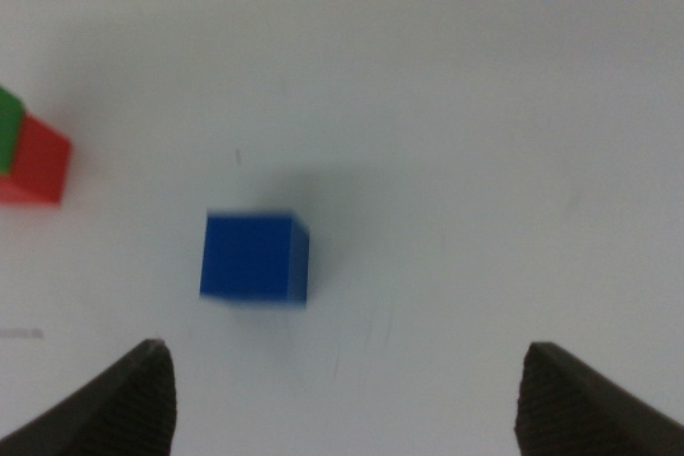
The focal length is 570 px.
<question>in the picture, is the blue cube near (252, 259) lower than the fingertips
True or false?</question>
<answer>false</answer>
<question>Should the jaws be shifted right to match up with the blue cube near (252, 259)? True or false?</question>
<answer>false</answer>
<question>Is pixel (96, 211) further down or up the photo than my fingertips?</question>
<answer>up</answer>
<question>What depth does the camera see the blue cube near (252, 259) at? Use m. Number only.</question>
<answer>0.308</answer>
